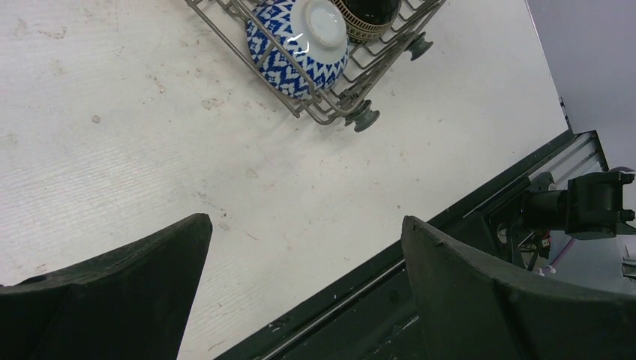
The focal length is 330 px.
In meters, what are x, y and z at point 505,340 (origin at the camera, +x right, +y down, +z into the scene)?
(0.039, 0.032, 0.066)

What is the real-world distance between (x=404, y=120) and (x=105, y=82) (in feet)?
1.125

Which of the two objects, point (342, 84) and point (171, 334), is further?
point (342, 84)

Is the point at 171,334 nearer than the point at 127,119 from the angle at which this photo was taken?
Yes

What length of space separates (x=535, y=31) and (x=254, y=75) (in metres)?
0.587

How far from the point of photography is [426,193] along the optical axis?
1.452 ft

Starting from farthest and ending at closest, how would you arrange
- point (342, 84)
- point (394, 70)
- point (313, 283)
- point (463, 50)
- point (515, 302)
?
point (463, 50), point (394, 70), point (342, 84), point (313, 283), point (515, 302)

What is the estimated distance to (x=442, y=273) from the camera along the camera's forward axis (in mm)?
100

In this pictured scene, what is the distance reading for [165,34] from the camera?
0.311 metres

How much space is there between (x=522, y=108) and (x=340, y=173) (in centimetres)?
40.4

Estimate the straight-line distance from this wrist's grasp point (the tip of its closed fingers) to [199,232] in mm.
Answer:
46

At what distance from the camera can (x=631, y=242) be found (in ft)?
2.261

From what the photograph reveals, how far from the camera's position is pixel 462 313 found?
86mm

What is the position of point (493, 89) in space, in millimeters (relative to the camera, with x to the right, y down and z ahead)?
(297, -158, 538)

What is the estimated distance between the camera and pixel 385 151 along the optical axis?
41.8 centimetres

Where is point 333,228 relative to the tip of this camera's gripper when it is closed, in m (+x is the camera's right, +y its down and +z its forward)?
(0.025, 0.034, 0.222)

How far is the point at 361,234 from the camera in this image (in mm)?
388

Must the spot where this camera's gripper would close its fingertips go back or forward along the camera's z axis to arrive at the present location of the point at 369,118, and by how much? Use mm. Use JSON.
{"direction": "forward", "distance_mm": 153}

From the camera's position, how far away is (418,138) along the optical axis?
0.447 meters

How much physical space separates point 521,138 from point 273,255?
0.483 m

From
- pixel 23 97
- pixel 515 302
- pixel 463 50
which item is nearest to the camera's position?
pixel 515 302

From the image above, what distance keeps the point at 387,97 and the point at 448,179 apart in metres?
0.150

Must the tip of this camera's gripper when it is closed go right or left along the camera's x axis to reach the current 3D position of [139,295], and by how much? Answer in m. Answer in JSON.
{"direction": "left", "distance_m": 0.045}

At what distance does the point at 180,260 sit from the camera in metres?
0.117

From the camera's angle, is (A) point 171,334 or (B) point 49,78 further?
(B) point 49,78

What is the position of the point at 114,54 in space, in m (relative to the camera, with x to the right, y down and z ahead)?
(-0.182, -0.117, 0.289)

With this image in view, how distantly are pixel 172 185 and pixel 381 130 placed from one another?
10.14 inches
